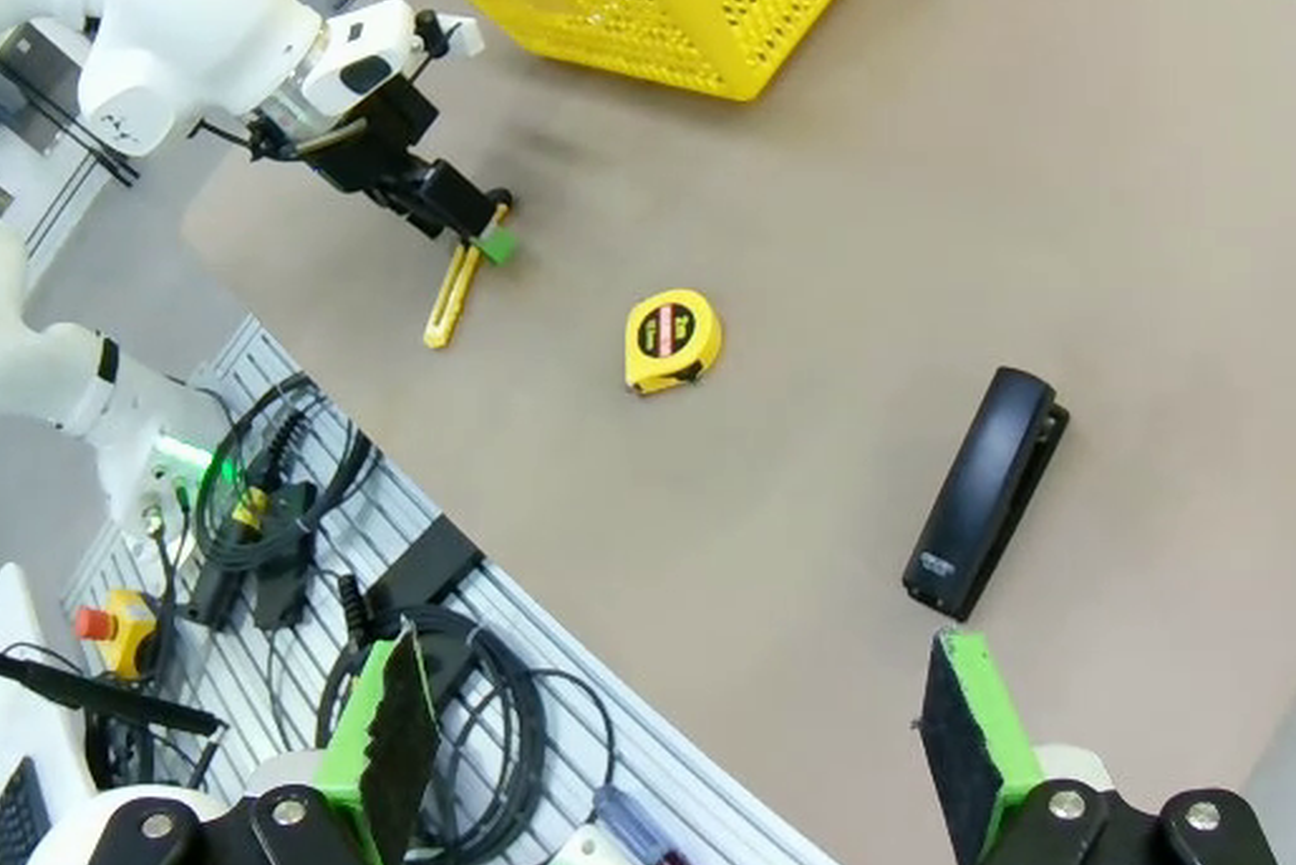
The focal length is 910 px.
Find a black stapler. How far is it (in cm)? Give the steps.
Pixel: (987, 490)
Edge pixels: (927, 607), (1040, 381)
Span in pixels = sqrt((1040 - 927)^2 + (607 - 381)^2) = 253 px
Actual span: about 11.5 cm
Depth = focal length * actual span / span in pixels = 910 * 11.5 / 253 = 41.4 cm
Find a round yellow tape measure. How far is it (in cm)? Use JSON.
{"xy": [666, 341], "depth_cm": 54.5}
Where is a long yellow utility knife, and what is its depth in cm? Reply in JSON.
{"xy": [457, 296], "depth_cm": 67.8}
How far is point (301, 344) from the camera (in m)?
0.76
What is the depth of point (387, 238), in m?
0.78
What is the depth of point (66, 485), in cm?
273.6
